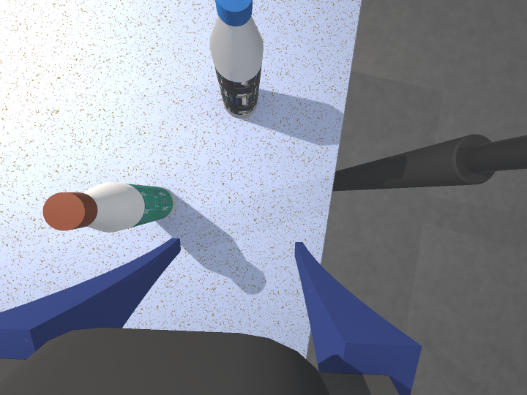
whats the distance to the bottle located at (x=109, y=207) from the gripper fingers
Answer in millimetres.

approx 128 mm

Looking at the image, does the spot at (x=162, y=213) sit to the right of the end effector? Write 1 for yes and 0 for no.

0

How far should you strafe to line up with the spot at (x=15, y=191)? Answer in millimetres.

About 364 mm left, I think.

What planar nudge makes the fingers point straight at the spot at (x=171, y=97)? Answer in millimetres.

You'd go 135 mm left and 159 mm up.

